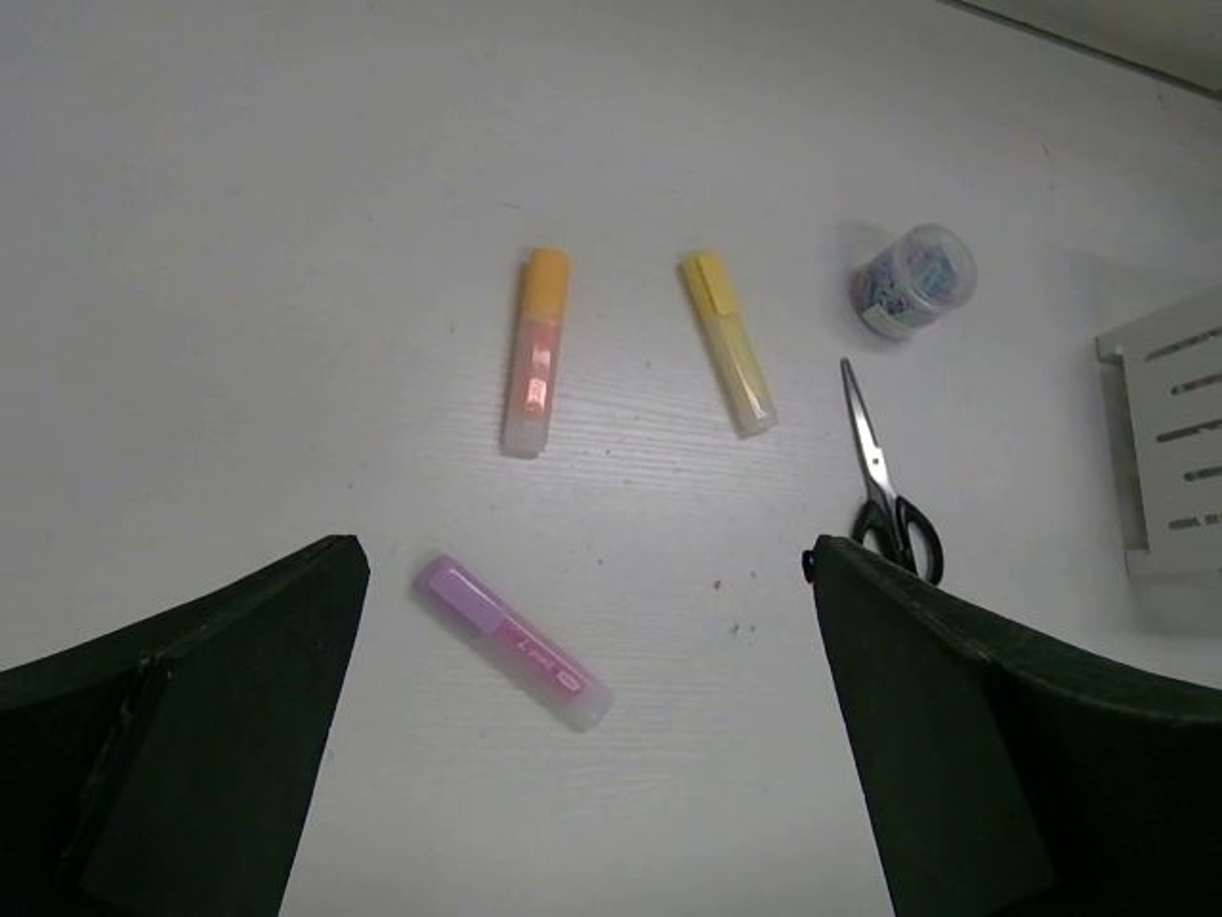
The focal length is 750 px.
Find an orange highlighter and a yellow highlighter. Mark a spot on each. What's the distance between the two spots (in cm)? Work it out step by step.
Orange highlighter: at (545, 287), depth ≈ 41.8 cm
Yellow highlighter: at (707, 276), depth ≈ 45.6 cm
Offset in the image plane ≈ 9.7 cm
Depth offset = 45.6 − 41.8 = 3.8 cm
Straight-line distance = √(offset in the image plane² + depth offset²) = √(9.7² + 3.8²) = 10.4 cm
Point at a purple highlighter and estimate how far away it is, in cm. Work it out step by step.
Location: (516, 648)
Edges: (425, 571), (601, 717)
Span in the image = √((601 − 425)² + (717 − 571)²) = 229 px
True span ≈ 11.6 cm
Distance = focal length × true span / span in the image = 750 × 11.6 / 229 = 38.0 cm
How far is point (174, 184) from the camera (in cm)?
38.1
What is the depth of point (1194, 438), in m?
0.499
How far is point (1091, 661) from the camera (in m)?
0.084
